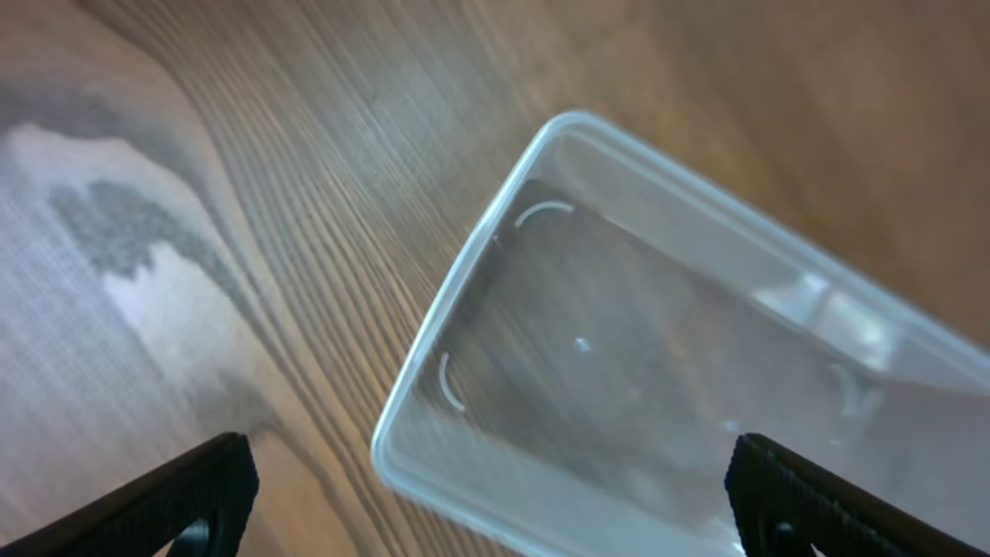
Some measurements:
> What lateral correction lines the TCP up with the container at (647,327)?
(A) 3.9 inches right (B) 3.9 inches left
A
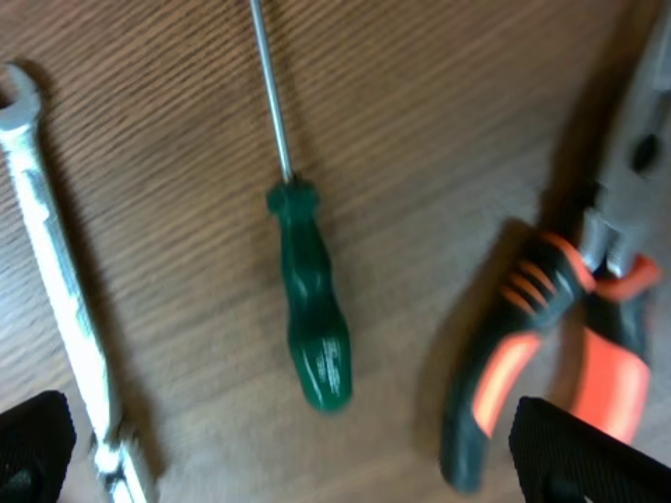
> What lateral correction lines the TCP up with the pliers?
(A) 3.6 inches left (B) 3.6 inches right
B
